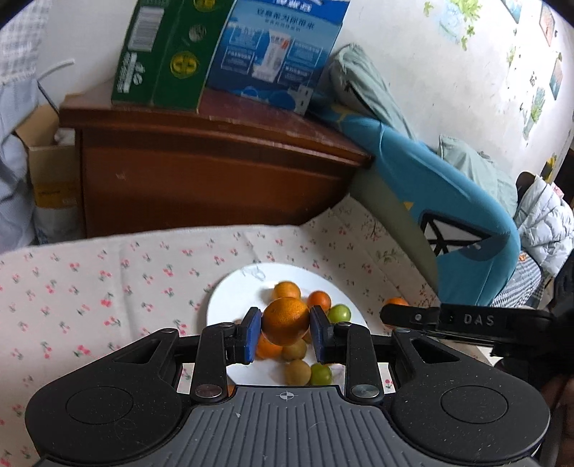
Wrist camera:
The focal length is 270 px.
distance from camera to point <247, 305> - 31cm
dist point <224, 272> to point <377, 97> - 44cm
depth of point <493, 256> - 27cm
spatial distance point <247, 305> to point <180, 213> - 19cm
